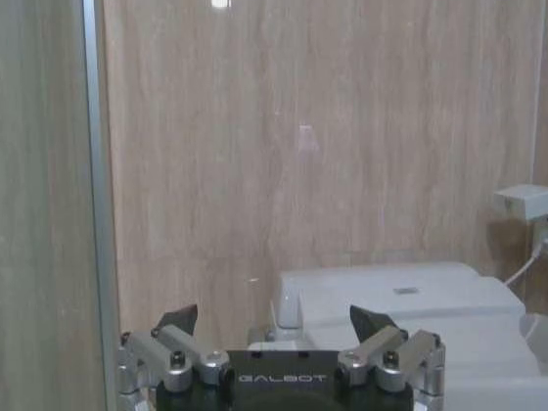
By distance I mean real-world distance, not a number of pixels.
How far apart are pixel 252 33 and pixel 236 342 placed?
0.566 m

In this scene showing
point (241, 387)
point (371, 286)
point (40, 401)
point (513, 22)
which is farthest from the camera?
point (513, 22)

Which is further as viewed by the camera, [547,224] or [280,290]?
[547,224]

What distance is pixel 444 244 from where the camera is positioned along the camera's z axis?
0.845 metres

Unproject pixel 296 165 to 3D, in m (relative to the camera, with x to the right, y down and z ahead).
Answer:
(0.056, -0.073, 0.786)

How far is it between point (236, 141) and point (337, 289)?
1.175ft

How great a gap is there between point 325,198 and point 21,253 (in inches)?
28.84

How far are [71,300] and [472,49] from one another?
106.7cm

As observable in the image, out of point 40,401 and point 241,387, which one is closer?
point 241,387

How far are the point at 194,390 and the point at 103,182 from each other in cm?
69.9

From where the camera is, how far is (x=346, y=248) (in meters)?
0.815

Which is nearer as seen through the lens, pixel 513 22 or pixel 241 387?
pixel 241 387

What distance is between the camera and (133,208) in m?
0.755

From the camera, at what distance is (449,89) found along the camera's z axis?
81.6 centimetres

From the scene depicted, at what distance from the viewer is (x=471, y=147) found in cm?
83.4

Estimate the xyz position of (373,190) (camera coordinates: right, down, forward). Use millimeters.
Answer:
(250, -28, 813)

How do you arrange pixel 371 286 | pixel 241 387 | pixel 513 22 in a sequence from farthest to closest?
pixel 513 22, pixel 371 286, pixel 241 387

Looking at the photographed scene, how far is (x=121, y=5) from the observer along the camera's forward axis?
0.744m

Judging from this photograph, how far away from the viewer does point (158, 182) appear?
0.757 metres

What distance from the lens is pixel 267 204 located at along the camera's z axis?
78.5cm

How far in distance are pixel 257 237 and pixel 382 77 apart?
1.391ft

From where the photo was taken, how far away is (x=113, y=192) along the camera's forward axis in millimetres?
747

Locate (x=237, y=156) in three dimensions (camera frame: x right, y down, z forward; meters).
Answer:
(-0.089, -0.089, 0.770)
